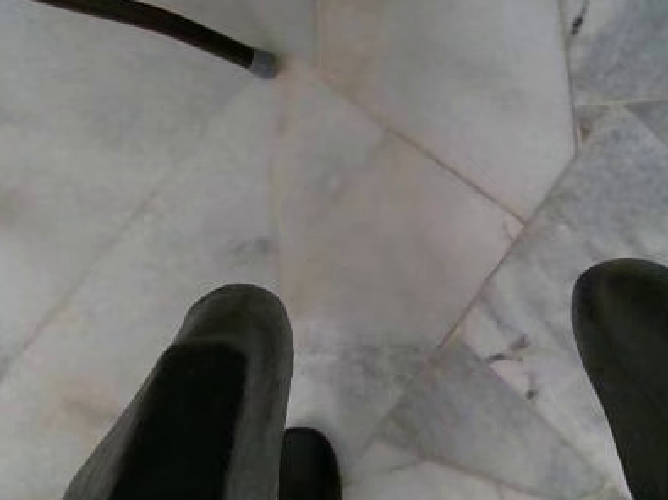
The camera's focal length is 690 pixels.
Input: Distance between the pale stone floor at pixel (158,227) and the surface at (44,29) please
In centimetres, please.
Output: 23.4 centimetres
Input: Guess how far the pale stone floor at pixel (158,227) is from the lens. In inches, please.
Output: 26.3 inches
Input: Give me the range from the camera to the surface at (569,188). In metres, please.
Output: 0.669 metres
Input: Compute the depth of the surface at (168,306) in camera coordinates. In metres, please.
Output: 0.655 metres
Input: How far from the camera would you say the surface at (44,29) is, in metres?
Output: 0.704 metres
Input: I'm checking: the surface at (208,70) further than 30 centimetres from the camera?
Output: Yes
